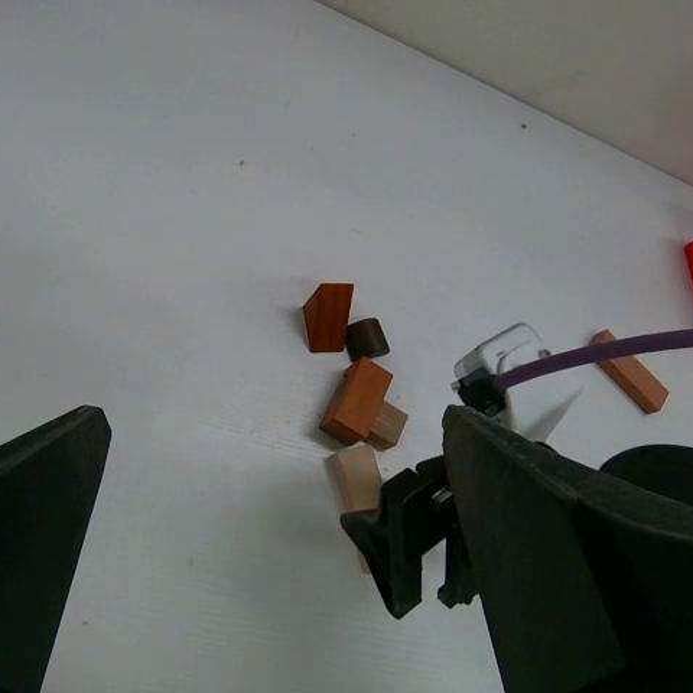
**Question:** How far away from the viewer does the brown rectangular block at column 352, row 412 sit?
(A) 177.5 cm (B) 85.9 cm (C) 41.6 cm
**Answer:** C

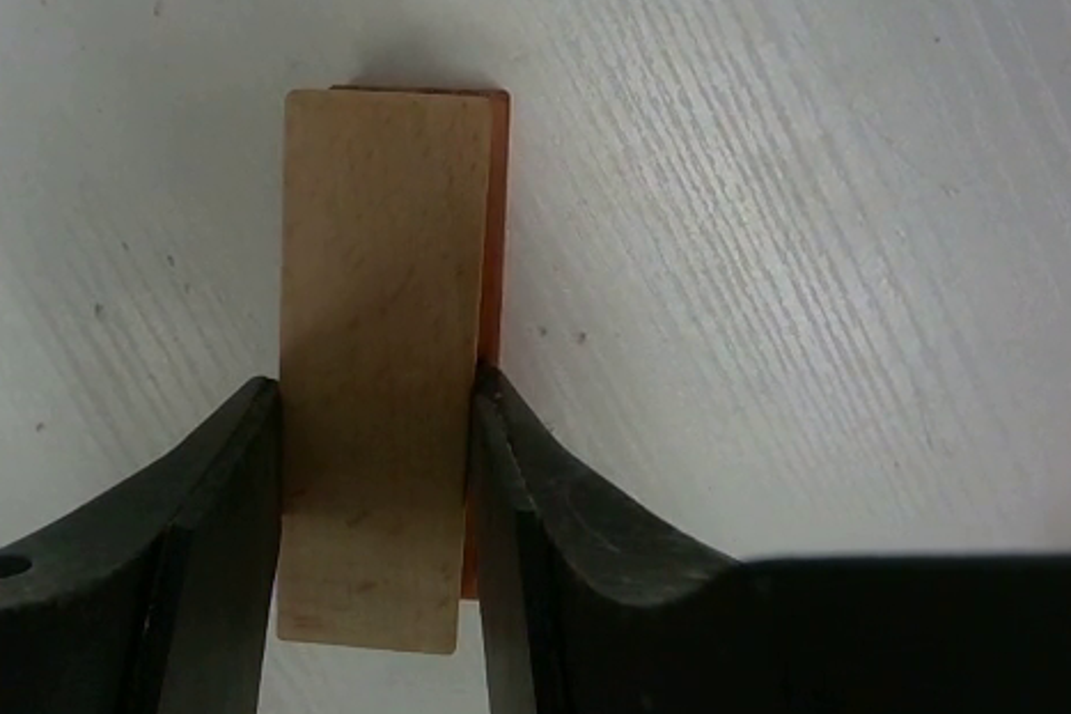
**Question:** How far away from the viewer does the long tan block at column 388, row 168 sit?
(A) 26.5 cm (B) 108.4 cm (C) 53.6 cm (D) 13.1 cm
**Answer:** D

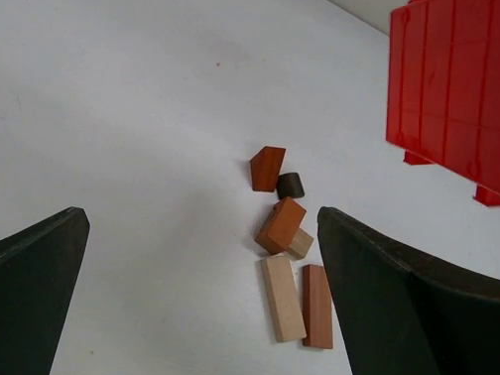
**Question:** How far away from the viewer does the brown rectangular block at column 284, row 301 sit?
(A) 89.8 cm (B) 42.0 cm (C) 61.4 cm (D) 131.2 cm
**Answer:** B

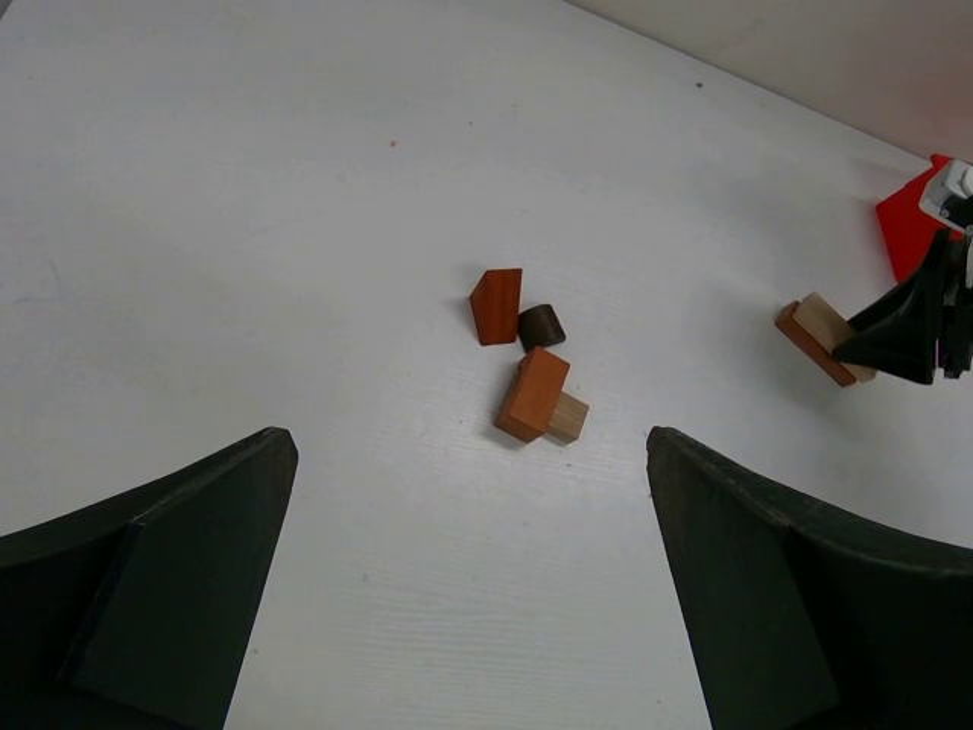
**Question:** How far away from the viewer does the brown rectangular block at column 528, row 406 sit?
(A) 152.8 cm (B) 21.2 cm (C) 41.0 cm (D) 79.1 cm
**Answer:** C

